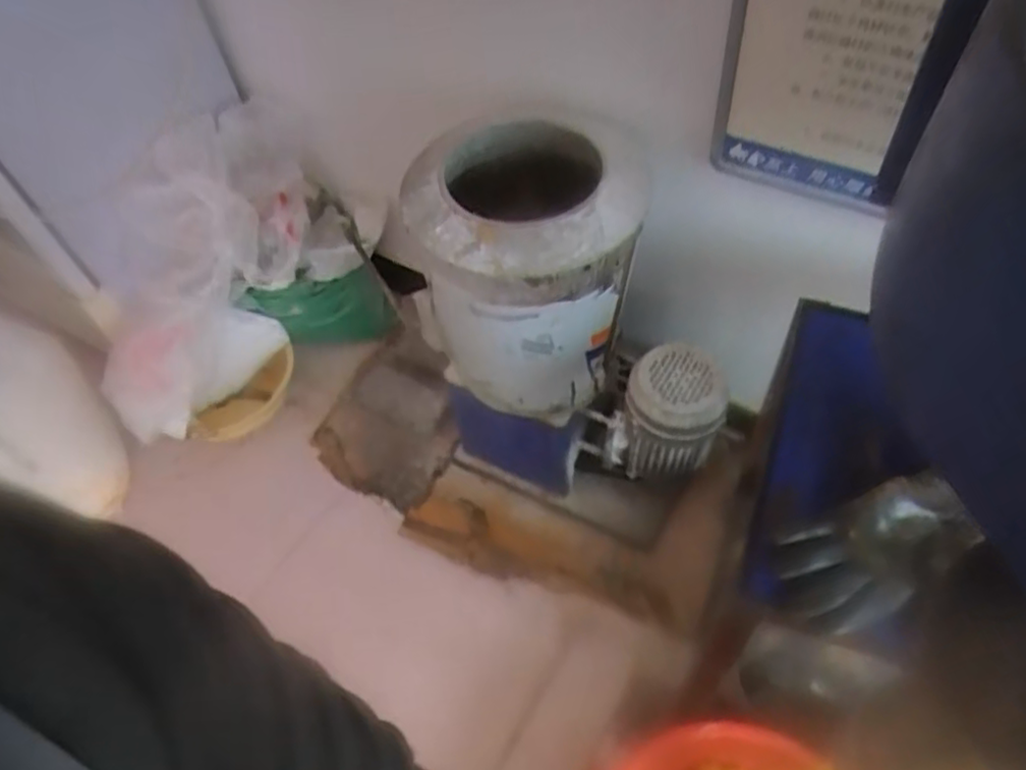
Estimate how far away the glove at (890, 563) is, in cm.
67.0
